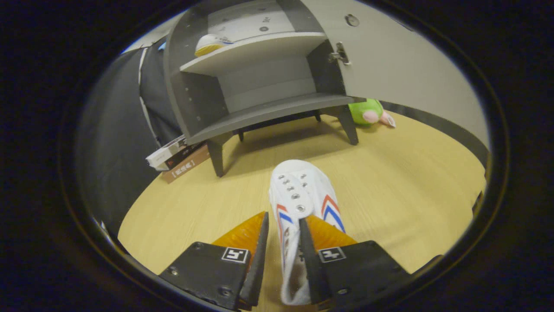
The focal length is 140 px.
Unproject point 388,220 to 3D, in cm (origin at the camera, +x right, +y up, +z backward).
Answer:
(14.3, -9.6, -12.2)

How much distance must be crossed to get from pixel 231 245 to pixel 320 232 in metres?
0.071

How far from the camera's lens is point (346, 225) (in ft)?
0.477

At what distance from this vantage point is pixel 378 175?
7.91 inches

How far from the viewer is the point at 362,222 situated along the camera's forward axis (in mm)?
138

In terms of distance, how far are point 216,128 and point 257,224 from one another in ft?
0.646

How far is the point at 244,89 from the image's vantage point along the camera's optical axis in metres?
0.412

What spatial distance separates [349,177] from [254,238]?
196 mm

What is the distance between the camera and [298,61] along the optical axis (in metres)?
0.363

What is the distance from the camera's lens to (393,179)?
0.588 feet

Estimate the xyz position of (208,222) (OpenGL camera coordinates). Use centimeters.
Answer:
(-13.0, -13.4, -19.8)

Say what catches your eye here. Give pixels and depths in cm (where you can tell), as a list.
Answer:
- open shoe cabinet (242, 86): 40.5 cm
- white sneaker (303, 195)
- wooden floor (411, 195)

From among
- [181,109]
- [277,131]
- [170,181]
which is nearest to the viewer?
[181,109]

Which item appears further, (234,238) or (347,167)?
(347,167)

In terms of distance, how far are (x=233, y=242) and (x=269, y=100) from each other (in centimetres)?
46.9

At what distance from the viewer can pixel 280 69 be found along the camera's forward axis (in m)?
0.379

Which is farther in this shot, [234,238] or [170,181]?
[170,181]

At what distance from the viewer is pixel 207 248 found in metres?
0.062
